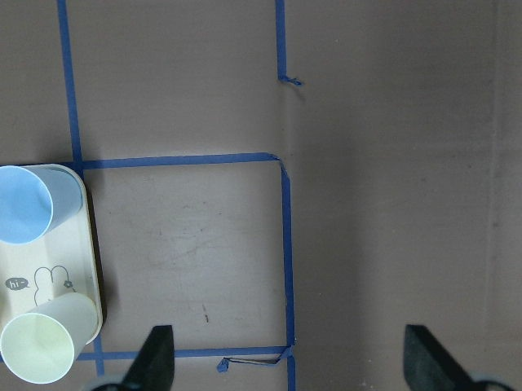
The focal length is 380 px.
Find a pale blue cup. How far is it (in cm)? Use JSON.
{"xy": [41, 197], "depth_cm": 44.4}
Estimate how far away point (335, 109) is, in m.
0.427
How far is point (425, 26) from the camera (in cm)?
41.4
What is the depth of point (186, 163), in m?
0.438
